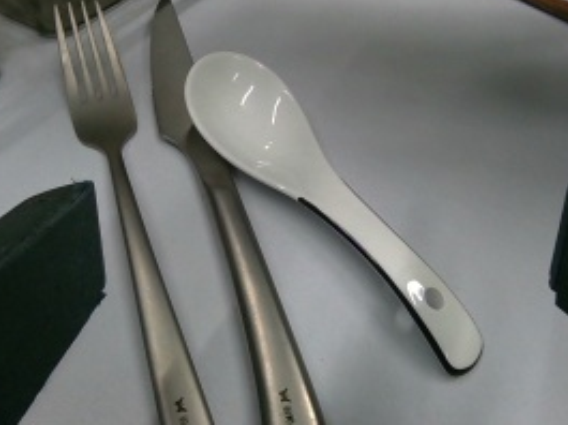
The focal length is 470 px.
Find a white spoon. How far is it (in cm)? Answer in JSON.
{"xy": [251, 123], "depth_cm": 16.9}
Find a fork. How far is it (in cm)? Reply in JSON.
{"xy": [99, 104], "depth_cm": 18.3}
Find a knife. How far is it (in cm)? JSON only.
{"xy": [277, 365], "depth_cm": 12.4}
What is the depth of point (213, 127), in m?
0.164
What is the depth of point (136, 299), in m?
0.135
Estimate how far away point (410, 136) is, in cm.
19.6
